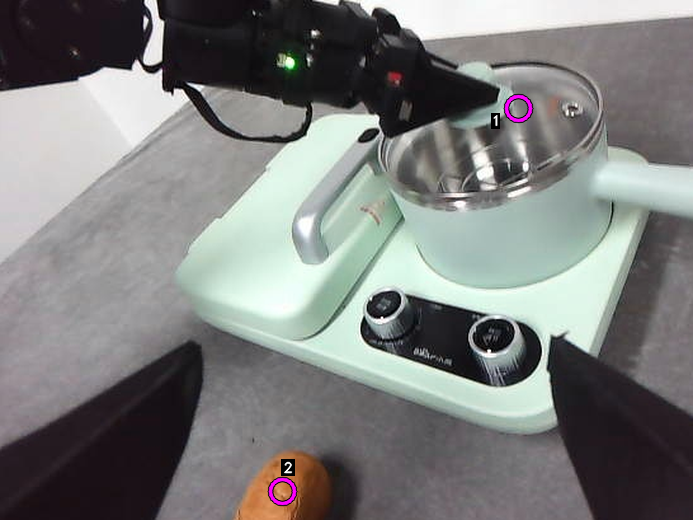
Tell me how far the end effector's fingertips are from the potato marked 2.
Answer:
11 inches
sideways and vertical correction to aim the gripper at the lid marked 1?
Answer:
4 inches to the right, then 0 inches up
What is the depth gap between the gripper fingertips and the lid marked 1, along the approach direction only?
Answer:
11 inches
